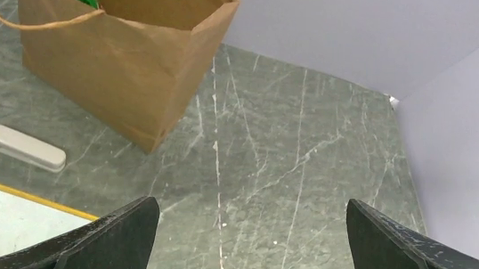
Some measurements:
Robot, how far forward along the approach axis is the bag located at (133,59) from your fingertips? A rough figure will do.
28 cm.

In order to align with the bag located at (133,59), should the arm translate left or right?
Left.

